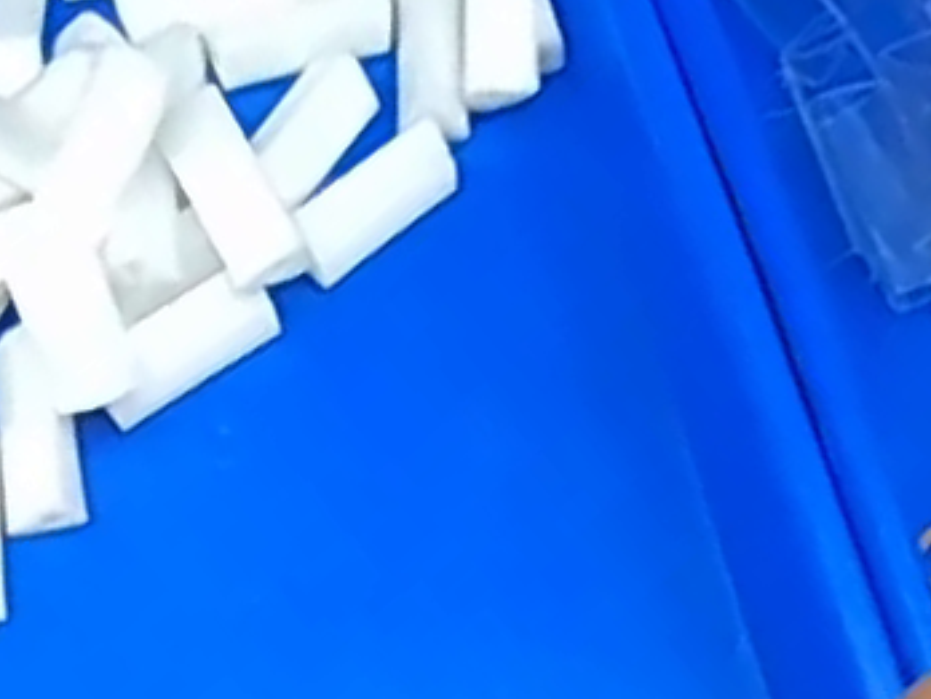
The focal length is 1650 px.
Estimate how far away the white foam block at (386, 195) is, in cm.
40.0
